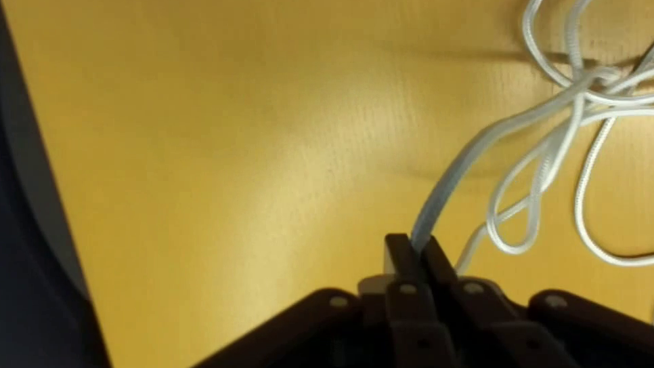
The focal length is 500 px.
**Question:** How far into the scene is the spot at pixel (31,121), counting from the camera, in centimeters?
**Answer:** 55.9 cm

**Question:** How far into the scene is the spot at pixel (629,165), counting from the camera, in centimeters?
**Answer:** 35.4 cm

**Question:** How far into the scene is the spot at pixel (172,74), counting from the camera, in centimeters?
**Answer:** 40.6 cm

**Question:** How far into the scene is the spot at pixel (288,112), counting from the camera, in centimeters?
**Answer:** 39.5 cm

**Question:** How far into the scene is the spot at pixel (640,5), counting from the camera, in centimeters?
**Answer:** 32.2 cm

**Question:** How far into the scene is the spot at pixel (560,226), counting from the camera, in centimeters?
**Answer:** 37.9 cm

